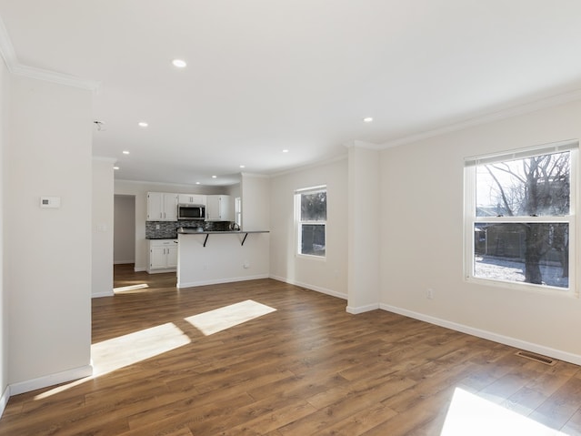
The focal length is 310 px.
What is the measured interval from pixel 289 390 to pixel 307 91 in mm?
2481

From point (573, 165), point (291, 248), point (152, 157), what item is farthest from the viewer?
point (291, 248)

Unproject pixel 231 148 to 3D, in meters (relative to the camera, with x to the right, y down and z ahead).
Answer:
(-0.92, -1.08, 4.85)

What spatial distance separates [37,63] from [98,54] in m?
0.53

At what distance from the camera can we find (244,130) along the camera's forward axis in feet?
12.9

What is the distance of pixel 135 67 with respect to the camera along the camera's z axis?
92.3 inches

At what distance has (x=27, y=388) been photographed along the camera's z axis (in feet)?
7.61

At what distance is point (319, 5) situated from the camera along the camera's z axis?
1679mm

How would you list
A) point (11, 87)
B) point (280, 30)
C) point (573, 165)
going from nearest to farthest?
point (280, 30) → point (11, 87) → point (573, 165)

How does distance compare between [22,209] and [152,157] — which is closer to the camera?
[22,209]

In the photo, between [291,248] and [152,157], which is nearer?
[152,157]

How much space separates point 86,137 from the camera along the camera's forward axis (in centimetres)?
256

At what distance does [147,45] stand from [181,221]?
7.24 meters

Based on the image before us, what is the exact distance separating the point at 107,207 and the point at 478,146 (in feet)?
18.5

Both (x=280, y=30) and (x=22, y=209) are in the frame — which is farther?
(x=22, y=209)

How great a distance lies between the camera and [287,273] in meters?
6.80

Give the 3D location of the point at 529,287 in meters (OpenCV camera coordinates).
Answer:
(2.40, 0.69, 3.13)

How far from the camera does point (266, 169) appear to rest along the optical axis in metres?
6.66

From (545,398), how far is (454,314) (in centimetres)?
147

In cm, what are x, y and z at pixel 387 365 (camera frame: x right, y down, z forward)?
(88, 133, 282)

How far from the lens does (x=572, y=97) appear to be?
9.17 feet

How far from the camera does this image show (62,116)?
2473mm

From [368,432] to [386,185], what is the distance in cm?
336
